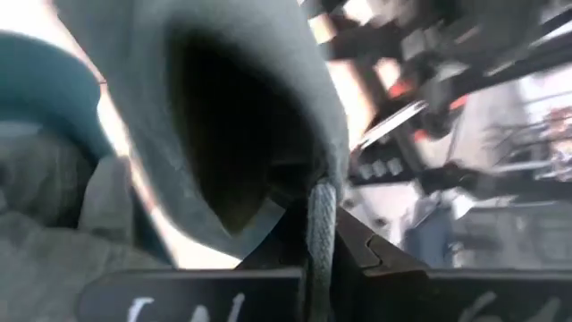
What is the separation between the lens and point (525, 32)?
0.155 m

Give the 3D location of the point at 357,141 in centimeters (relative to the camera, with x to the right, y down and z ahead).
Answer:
(15.0, -4.7, 62.6)

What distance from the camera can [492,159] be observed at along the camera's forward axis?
13.642ft

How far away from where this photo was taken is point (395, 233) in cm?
202.0

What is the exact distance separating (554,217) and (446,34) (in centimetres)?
180.9

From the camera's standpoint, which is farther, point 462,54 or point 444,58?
point 444,58

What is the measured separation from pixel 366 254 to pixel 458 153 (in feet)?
13.225

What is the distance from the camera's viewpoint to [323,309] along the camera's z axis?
0.071 m

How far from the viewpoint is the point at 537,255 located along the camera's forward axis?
1476 millimetres

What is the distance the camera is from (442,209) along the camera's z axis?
59.56 inches

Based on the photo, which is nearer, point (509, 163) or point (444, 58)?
point (444, 58)

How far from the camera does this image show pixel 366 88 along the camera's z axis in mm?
676

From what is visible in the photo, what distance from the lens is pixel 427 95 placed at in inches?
9.10

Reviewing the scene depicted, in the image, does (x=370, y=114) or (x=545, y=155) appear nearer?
(x=370, y=114)

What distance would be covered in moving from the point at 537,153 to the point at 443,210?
133.71 inches

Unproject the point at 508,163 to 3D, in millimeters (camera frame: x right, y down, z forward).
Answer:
(3100, -5, 4038)

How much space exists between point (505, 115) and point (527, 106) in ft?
0.888
